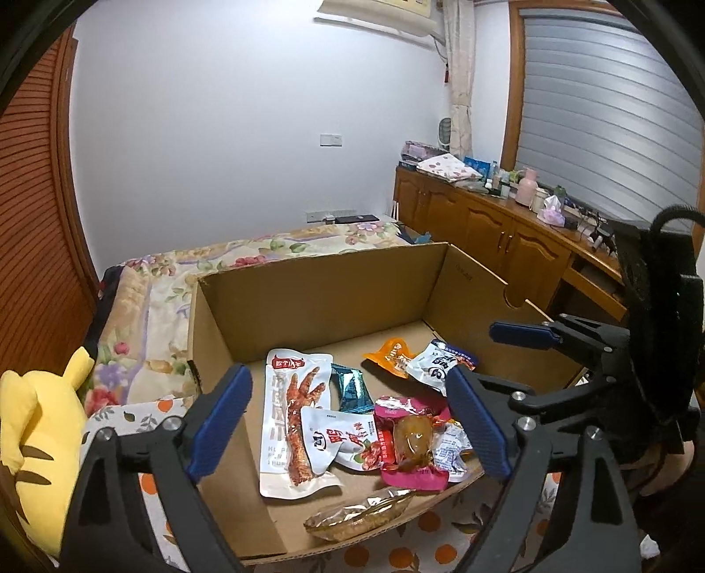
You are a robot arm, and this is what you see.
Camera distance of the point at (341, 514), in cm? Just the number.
10.7

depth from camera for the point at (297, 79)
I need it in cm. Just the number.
138.4

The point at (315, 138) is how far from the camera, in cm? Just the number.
170.1

